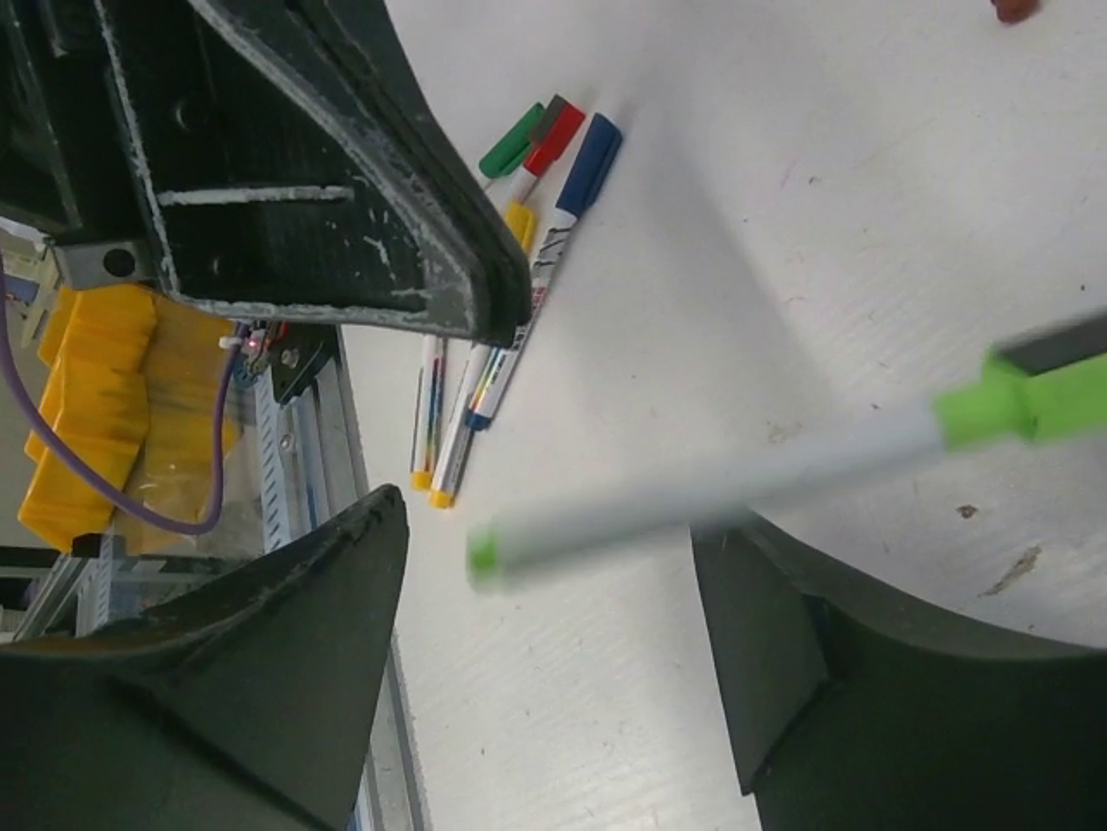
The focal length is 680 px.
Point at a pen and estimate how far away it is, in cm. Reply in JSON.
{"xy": [597, 154], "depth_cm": 27.3}
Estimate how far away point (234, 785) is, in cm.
7.2
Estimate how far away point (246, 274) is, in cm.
14.7
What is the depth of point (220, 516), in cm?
50.6
